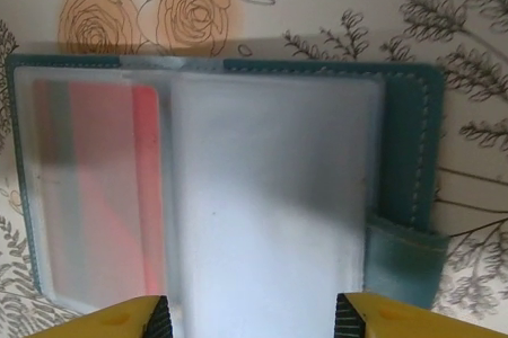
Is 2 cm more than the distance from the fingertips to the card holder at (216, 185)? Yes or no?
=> No
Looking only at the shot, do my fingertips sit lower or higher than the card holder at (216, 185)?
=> Lower
